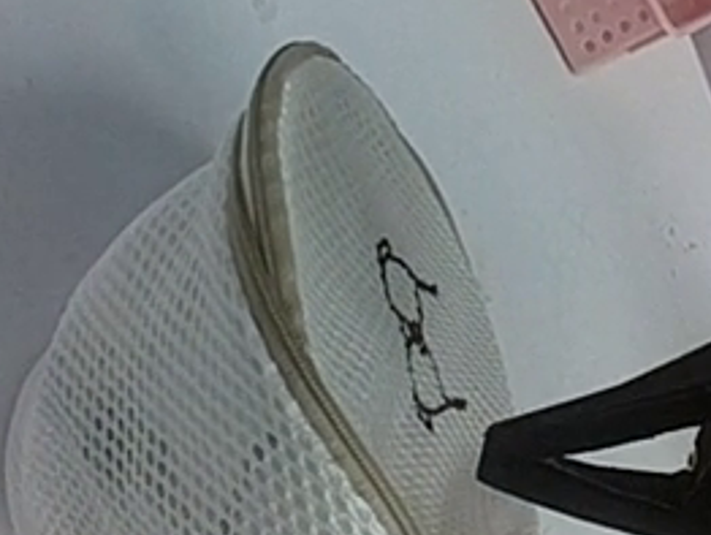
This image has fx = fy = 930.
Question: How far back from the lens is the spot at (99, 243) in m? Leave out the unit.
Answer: 0.341

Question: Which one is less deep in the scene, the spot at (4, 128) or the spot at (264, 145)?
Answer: spot at (264, 145)

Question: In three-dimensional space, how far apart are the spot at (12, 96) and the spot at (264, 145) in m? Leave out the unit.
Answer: 0.184

